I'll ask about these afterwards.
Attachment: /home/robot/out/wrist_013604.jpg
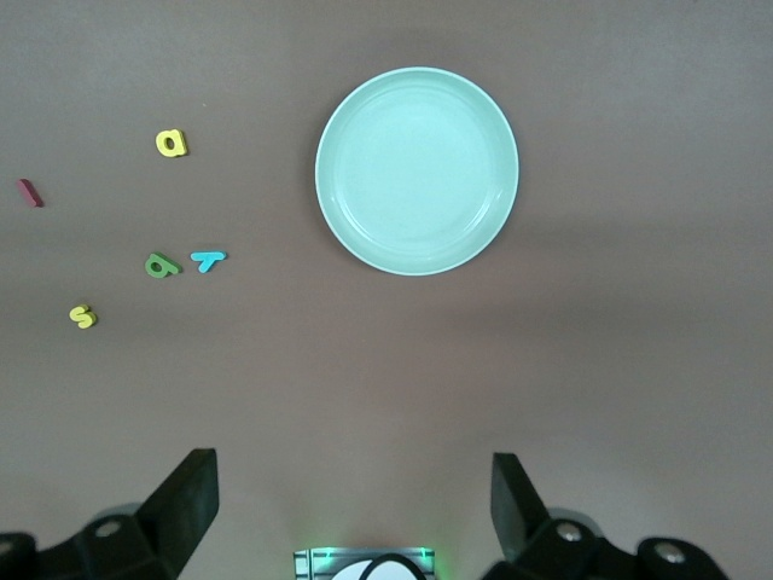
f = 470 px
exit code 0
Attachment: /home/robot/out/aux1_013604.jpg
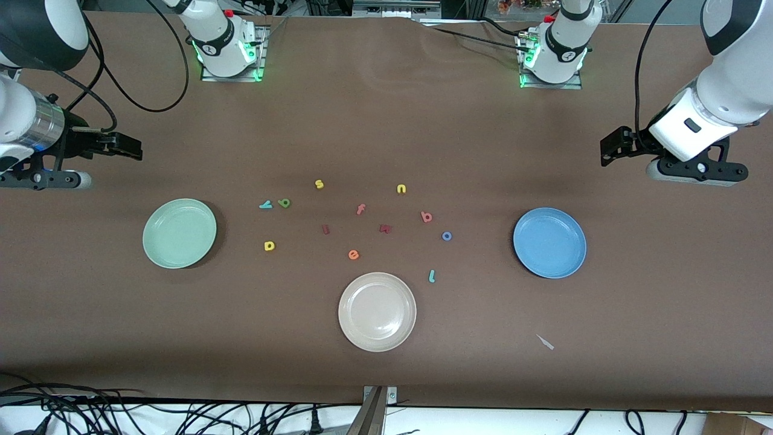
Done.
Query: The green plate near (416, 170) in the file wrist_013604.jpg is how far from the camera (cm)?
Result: Roughly 47.3 cm
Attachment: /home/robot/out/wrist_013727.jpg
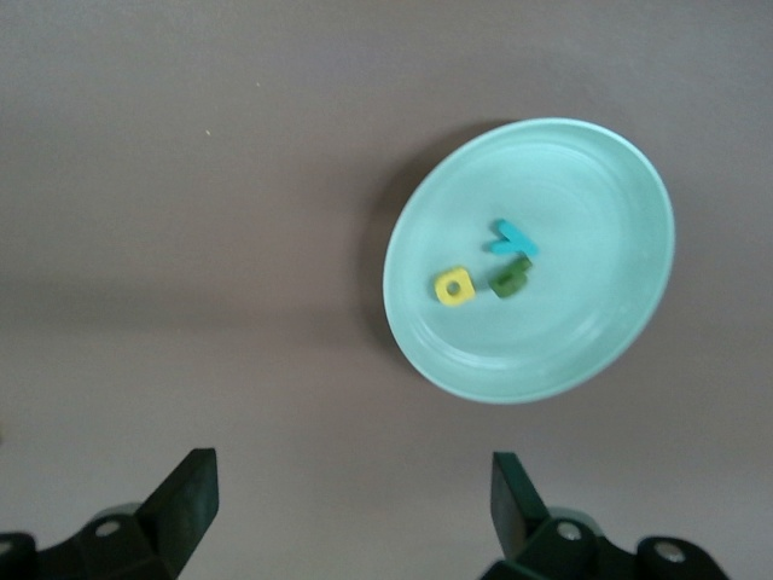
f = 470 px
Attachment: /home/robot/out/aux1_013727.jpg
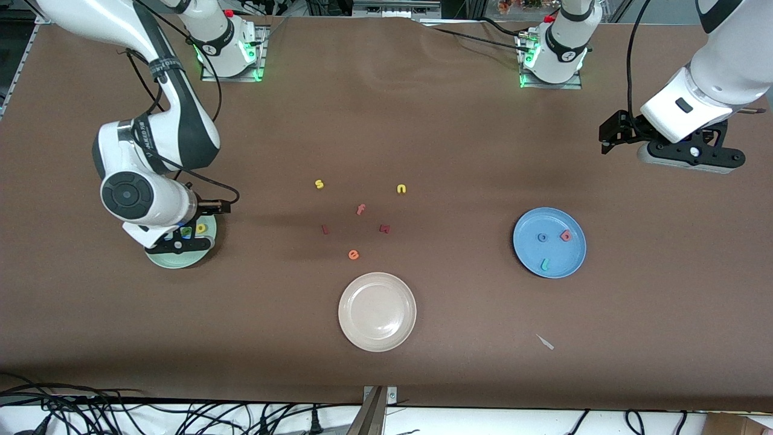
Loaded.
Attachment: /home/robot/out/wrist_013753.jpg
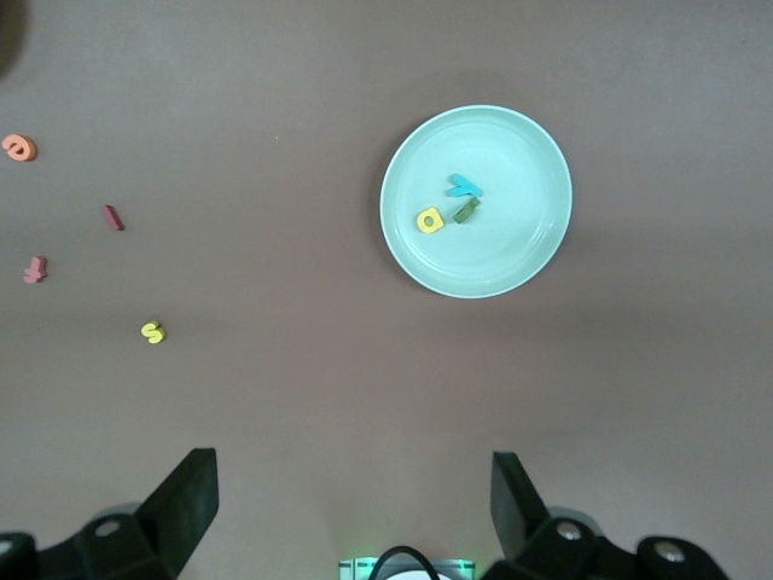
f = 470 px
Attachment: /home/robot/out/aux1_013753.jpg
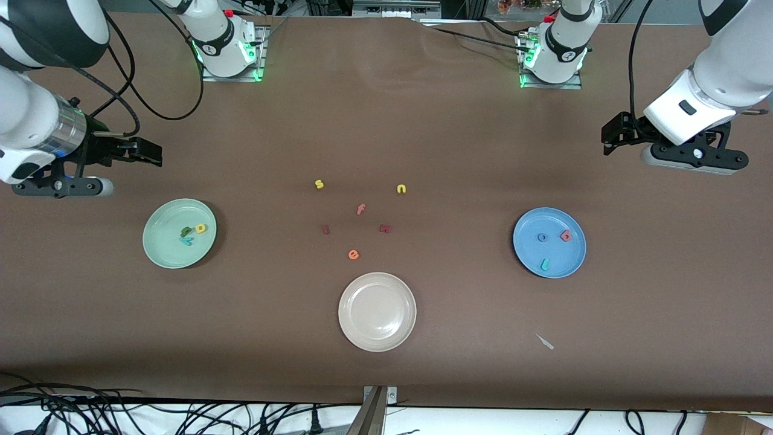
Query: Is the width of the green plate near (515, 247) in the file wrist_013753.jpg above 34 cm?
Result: No
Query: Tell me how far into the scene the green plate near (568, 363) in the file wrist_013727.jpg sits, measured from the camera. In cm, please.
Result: Roughly 35.3 cm
